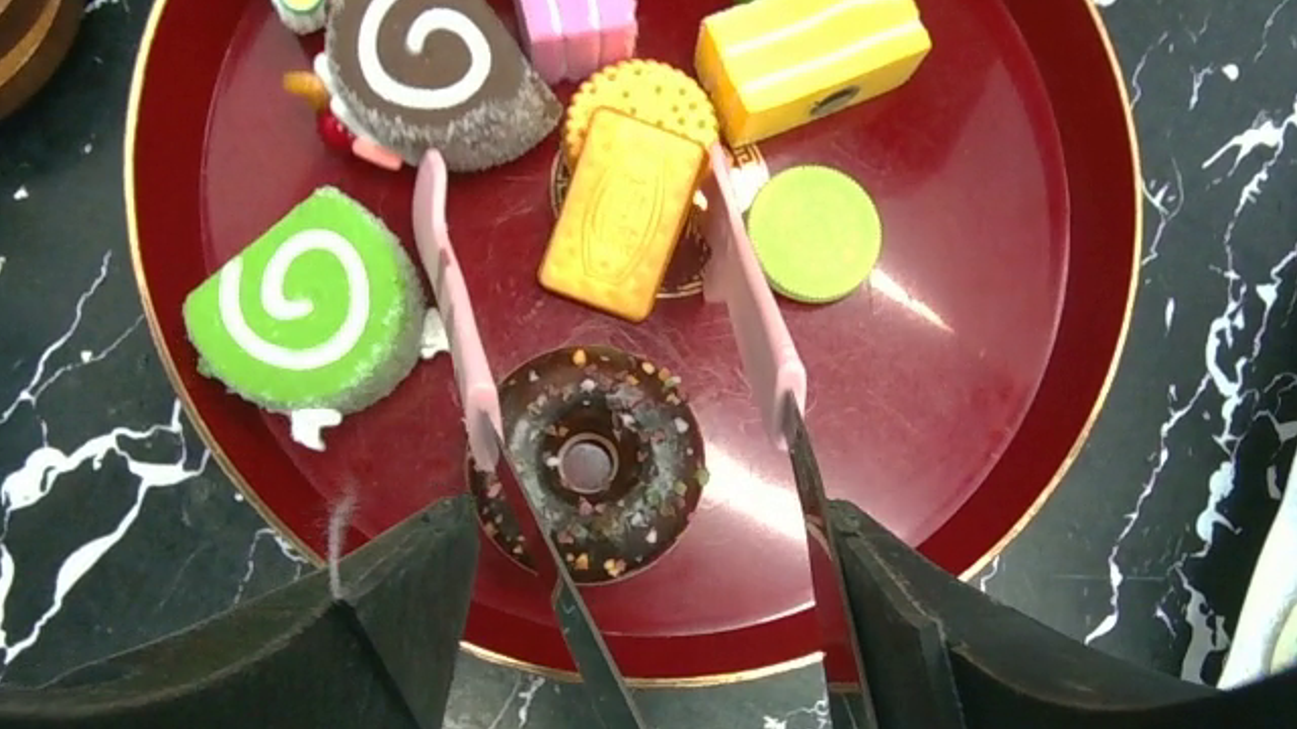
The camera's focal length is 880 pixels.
Q1. If the image were displayed upside down on a monitor, which of the green swirl roll located at x=304, y=302 or the brown swirl roll located at x=430, y=55 would a viewer see further down the screen?
A1. The brown swirl roll

Q2. If the image were flipped horizontally, which would be further left, the yellow cake slice located at x=811, y=45 or the green swirl roll located at x=304, y=302?
A2. The yellow cake slice

Q3. After swapping the positions of the green swirl roll located at x=304, y=302 and the yellow cake slice located at x=811, y=45 in an editor, which side of the yellow cake slice located at x=811, y=45 is the green swirl roll located at x=304, y=302 on, left or right?
A3. Right

Q4. If a waterline drawn on the image rose steadily from its bottom edge, which of the tan biscuit located at x=627, y=207 or the yellow cake slice located at x=811, y=45 would it reach first?
A4. The tan biscuit

Q5. Suppose the brown swirl roll located at x=430, y=55 slid a tiny bit left within the picture. Would its on-screen distance from the tan biscuit located at x=627, y=207 grow?
A5. Yes

